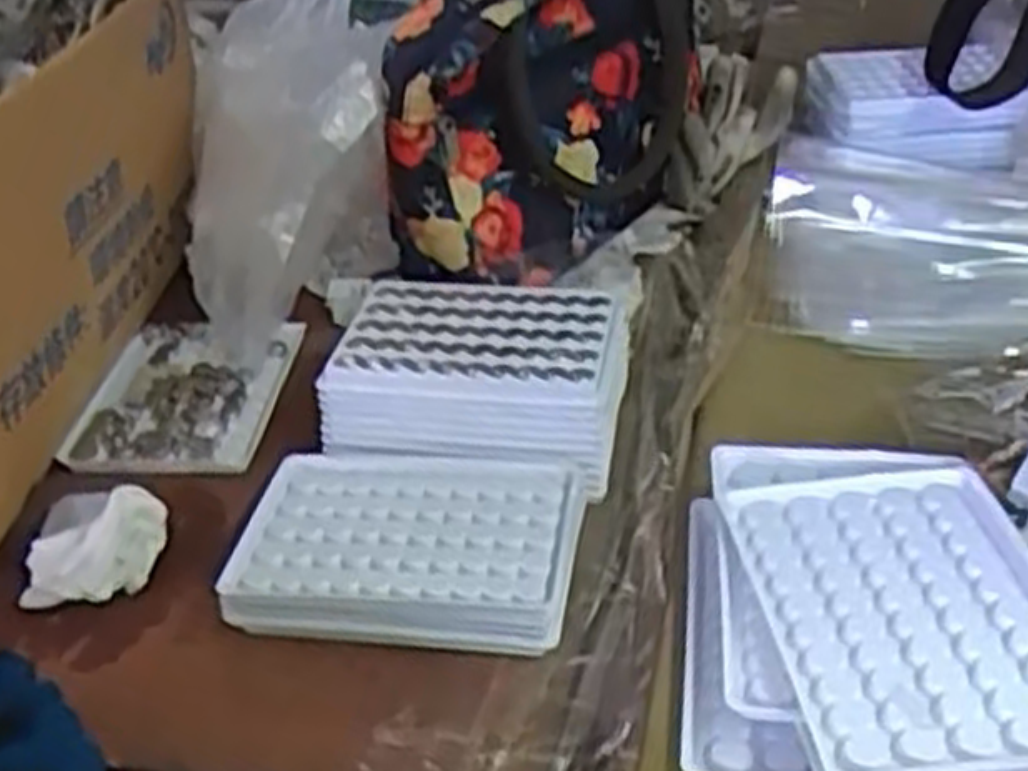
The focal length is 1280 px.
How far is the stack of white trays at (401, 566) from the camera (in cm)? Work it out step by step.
Endpoints: (238, 541), (572, 571)
True span ≈ 13.6 cm
Apparent span = √((572 − 238)² + (571 − 541)²) = 335 px
Depth = focal length × true span / apparent span = 1280 × 13.6 / 335 = 52.0 cm
